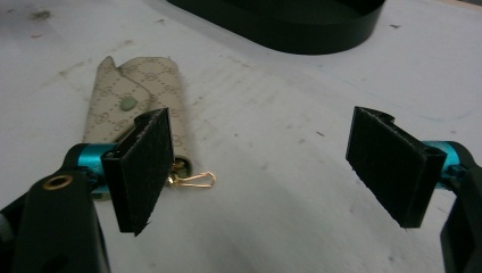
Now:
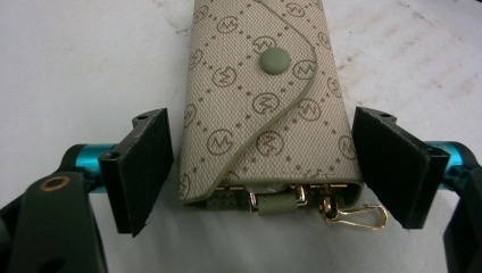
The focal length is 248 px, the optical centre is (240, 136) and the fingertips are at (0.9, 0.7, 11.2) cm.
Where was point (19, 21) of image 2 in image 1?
out of view
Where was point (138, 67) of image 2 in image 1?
[61, 129]
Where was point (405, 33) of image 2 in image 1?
[236, 77]
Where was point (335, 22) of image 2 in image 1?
[194, 78]
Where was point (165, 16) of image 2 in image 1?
[82, 96]
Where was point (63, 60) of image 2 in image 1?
[7, 135]
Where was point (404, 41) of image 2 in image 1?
[235, 81]
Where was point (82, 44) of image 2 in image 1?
[22, 123]
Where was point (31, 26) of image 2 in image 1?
out of view
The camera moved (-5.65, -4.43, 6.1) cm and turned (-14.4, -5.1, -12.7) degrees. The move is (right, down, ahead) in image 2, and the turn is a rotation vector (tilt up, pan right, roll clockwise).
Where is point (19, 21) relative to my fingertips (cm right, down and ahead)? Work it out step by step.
Same point in image 1: out of view, so can't triangulate
Depth by eye ≈ 13.4 cm
Right of the camera = (x - centre x) · depth / focal length = (19 - 240) · 13.4 / 248 = -11.9 cm
Down from the camera = (y - centre y) · depth / focal length = (21 - 136) · 13.4 / 248 = -6.2 cm
Offset = (right, down, depth) - fingertips = (-11.9, -6.2, 13.4) - (0.9, 0.7, 11.2) = (-12.8, -6.9, 2.2) cm
Would the fingertips close on that exact spot? no
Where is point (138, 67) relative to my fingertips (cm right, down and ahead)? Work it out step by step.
Same point in image 1: (61, 129)
Lens distortion: small
Corrected for the turn = (61, 129) rotated by (14.4, 5.1, 12.7) degrees = (96, 30)
Disparity in x = 96 - 138 = -42 px
Pixels from centre = 96 - 240 = -144 px
Depth = (focal length · move right - pixels from centre · move ahead) / disparity = (248 · (-5.65) - (-144) · 6.1) / (-42) = (-1401.2 - (-878.4)) / (-42) = -522.8 / (-42) = 12.4 cm
Right of the camera = (x - centre x) · depth / focal length = (138 - 240) · 12.4 / 248 = -5.1 cm
Down from the camera = (y - centre y) · depth / focal length = (67 - 136) · 12.4 / 248 = -3.5 cm
Offset = (right, down, depth) - fingertips = (-5.1, -3.5, 12.4) - (0.9, 0.7, 11.2) = (-6.0, -4.2, 1.2) cm
Would the fingertips close on that exact spot? no
